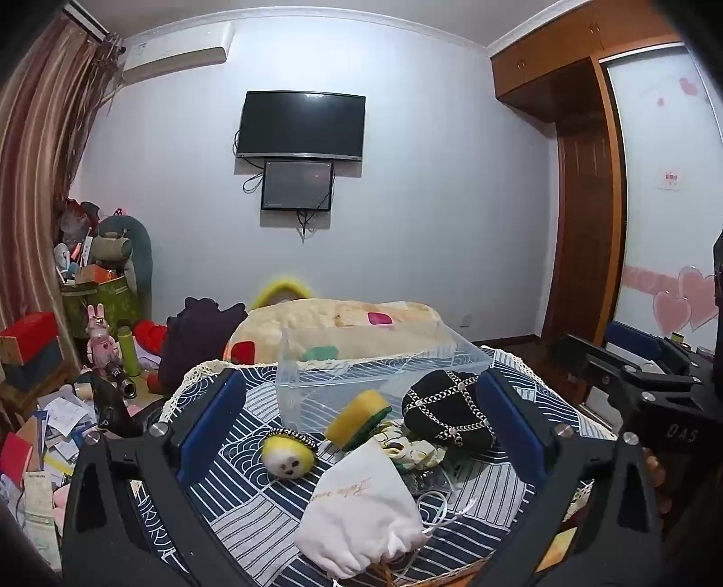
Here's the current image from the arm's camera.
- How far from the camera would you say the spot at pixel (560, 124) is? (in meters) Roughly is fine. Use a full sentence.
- The camera sees the spot at pixel (560, 124) at a depth of 1.66 meters.
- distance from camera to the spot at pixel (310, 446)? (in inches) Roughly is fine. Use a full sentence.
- Looking through the camera, the spot at pixel (310, 446) is about 9 inches away.
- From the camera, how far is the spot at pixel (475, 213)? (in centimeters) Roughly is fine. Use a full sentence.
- In this image, the depth of the spot at pixel (475, 213) is roughly 179 centimeters.
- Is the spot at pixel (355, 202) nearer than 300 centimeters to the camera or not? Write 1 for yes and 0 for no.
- 1
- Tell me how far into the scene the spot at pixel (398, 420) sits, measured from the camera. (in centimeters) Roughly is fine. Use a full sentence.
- The spot at pixel (398, 420) has a depth from the camera of 27 centimeters.
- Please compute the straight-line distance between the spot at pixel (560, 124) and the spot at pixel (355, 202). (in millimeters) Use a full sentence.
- A straight line from the spot at pixel (560, 124) to the spot at pixel (355, 202) would be 2040 millimeters long.
